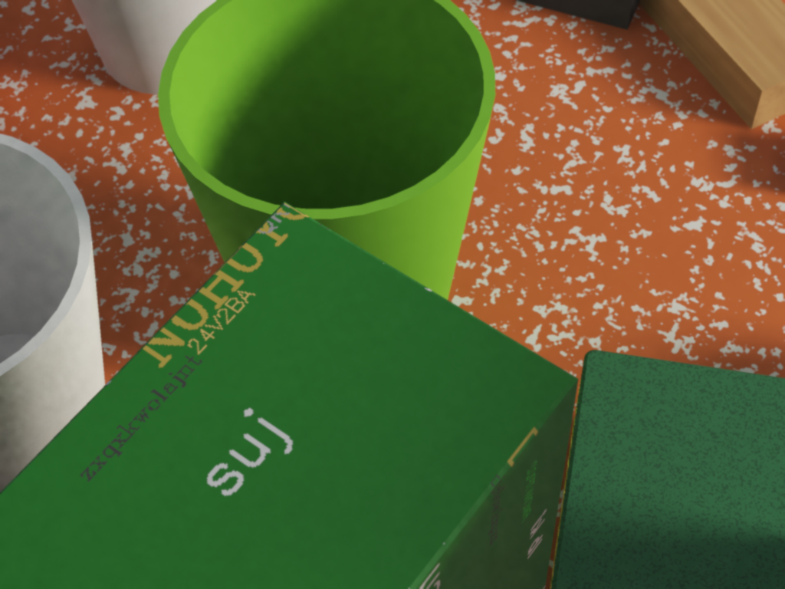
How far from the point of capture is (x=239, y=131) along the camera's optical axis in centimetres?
40.4

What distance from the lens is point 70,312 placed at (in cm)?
34.7

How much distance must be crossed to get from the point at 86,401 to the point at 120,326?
56 mm

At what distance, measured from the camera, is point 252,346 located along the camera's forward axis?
251 millimetres

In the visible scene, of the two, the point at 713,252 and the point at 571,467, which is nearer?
the point at 571,467

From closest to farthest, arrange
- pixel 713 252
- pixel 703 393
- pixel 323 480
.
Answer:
1. pixel 323 480
2. pixel 703 393
3. pixel 713 252

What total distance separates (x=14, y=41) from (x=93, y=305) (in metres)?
0.18

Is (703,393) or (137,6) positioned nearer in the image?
(703,393)

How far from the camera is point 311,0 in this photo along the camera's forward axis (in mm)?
387

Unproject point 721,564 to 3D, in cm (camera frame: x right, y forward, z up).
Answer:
(8.3, 35.0, -6.8)

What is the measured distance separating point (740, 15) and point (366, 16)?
0.520 feet

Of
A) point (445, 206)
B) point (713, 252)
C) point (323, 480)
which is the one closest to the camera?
point (323, 480)

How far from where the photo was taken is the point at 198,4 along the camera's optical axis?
46.3 cm

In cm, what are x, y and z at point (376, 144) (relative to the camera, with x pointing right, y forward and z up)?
(-0.5, 42.6, 4.6)

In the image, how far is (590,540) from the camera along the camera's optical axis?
1.164 feet

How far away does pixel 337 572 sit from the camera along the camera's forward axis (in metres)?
0.23

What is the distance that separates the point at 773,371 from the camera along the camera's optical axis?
1.401ft

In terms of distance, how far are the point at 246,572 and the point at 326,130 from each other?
0.715ft

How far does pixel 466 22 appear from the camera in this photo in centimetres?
36.9

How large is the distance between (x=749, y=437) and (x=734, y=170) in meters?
0.13

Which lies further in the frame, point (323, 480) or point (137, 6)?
point (137, 6)

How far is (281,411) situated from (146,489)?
2.7 centimetres

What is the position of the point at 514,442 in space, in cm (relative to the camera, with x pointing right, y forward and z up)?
(2.1, 23.9, -2.5)
